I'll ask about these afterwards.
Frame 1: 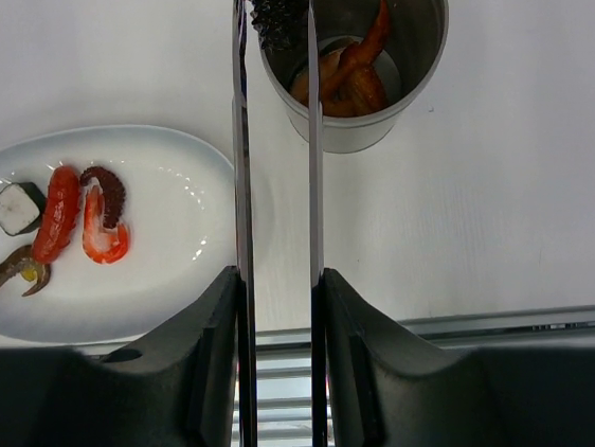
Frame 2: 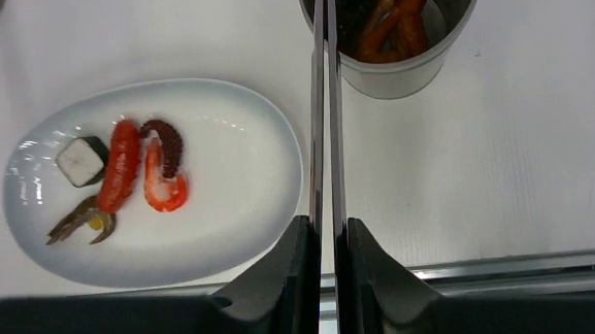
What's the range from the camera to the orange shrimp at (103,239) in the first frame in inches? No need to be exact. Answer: 15
